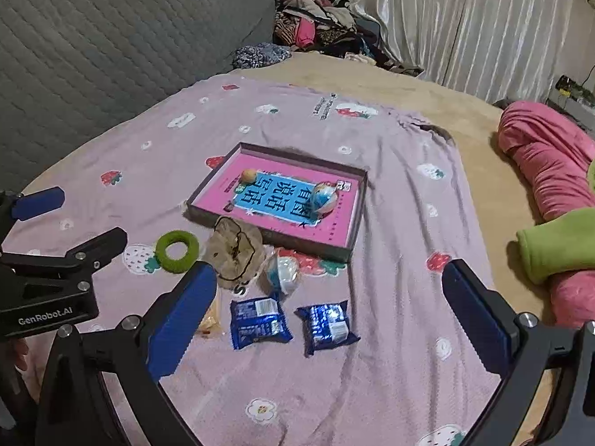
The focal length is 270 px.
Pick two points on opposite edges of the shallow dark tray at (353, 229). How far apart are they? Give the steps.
Physical size ≈ 31.4 cm
Opposite edges: (205, 177), (360, 218)
Apparent size = √((360 - 205)² + (218 - 177)²) = 160 px
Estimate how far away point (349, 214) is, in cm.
51.2
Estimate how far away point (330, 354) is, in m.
0.292
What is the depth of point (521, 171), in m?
0.764
